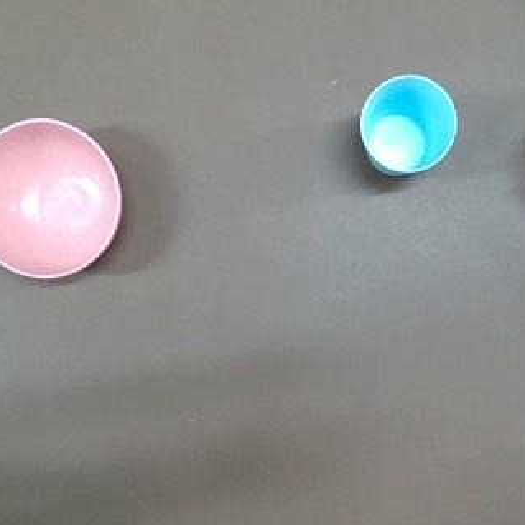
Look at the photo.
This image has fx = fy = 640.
For this image, determine the depth of the bright blue cup at x=410, y=114. Report lengths in millimetres. Answer: 563 millimetres, roughly.
I'd like to know the width of the bright blue cup at x=410, y=114. Report lengths in millimetres. Answer: The bright blue cup at x=410, y=114: about 83 millimetres.
